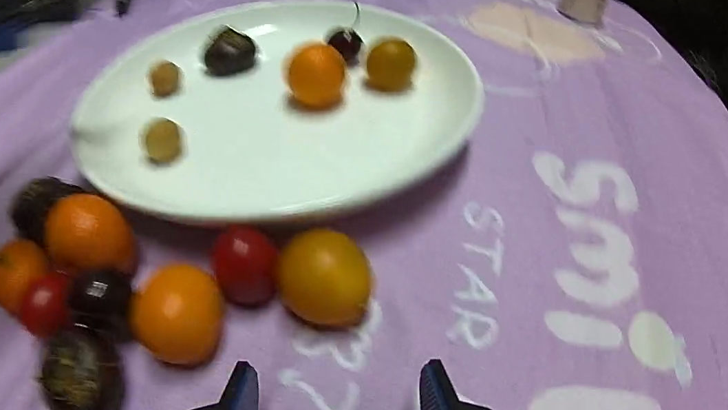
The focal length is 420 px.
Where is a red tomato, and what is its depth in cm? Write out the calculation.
Position in the image: (245, 254)
Edges: (244, 227), (244, 304)
Apparent size = 304 - 227 = 77 px
Physical size: about 3.1 cm
Distance from the camera = focal length * physical size / apparent size = 420 * 3.1 / 77 = 16.9 cm
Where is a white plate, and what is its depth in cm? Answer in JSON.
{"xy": [257, 158], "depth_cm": 22.7}
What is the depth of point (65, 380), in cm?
13.1
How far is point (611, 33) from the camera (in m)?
0.40
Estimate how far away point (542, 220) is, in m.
0.21
